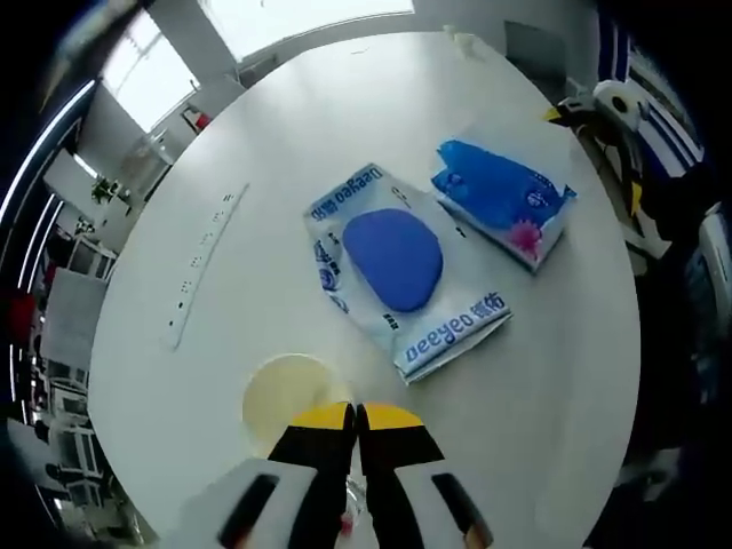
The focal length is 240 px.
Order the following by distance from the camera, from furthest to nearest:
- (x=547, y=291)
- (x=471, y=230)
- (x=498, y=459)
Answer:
1. (x=471, y=230)
2. (x=547, y=291)
3. (x=498, y=459)

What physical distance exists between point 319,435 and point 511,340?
6.71 inches

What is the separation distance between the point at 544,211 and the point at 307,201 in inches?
10.41

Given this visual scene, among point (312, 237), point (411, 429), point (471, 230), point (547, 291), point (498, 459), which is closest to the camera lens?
point (411, 429)

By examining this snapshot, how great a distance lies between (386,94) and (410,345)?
48.6cm

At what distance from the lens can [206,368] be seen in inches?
9.39

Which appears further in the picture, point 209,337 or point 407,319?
point 209,337

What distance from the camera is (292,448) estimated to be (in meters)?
0.07

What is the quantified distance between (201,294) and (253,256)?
9.9 centimetres

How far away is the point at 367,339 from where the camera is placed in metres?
0.20

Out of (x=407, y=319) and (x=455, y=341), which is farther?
(x=407, y=319)

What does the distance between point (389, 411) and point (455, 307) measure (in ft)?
0.36

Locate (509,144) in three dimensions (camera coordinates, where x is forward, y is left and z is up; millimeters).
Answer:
(249, -212, 207)

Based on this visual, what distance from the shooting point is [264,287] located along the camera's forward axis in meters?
0.26

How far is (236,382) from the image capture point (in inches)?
8.74

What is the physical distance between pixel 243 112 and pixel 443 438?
95.3cm

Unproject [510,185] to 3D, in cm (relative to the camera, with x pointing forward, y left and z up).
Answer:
(15.9, -12.4, 8.7)

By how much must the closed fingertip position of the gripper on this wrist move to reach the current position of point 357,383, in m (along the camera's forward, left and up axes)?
(0.069, 0.000, -0.028)

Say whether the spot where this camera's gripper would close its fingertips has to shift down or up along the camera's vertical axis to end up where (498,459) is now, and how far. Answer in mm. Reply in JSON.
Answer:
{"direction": "down", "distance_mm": 87}

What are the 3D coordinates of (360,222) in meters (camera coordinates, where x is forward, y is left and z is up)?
(0.230, 0.000, 0.066)

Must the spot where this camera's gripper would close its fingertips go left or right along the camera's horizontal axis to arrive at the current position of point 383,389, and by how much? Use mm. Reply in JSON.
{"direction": "right", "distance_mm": 21}

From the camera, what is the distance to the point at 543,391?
0.482ft

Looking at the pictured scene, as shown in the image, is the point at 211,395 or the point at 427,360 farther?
the point at 211,395

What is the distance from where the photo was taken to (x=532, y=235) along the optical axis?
6.12 inches

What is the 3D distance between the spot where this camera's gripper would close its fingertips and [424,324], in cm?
8.0

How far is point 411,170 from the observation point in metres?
0.27

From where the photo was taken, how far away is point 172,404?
0.23m
